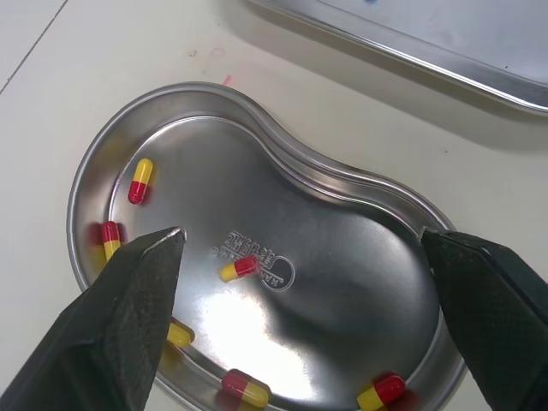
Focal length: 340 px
(1) Tell me the distance from the viewpoint to the point at [158, 160]. [inches] Just the number.
Solution: 6.9
(2) Find the depth of the point at [443, 138]. [inches] Just the number.
Solution: 6.0
(3) I need to know which of the point at [158, 169] and the point at [385, 217] is farther from the camera.
Solution: point at [158, 169]
(4) Q: distance between the point at [3, 373] and the point at [179, 92], in inches? Just the number.
Solution: 6.7
(5) Taking 3 inches as the threshold, is the point at [185, 348] beyond it from the camera? True or false?
Solution: true
(6) what depth is the point at [179, 92] at
[inches] Just the number.
Solution: 6.4
